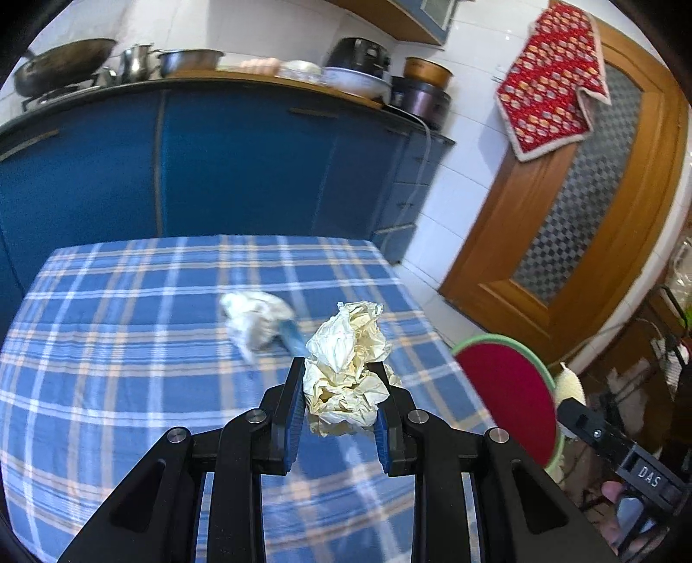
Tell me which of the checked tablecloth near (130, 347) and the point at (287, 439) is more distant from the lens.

checked tablecloth near (130, 347)

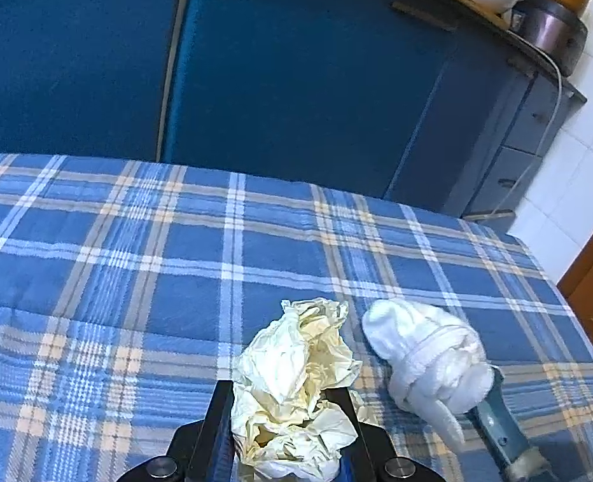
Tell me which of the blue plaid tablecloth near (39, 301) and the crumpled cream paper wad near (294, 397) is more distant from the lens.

blue plaid tablecloth

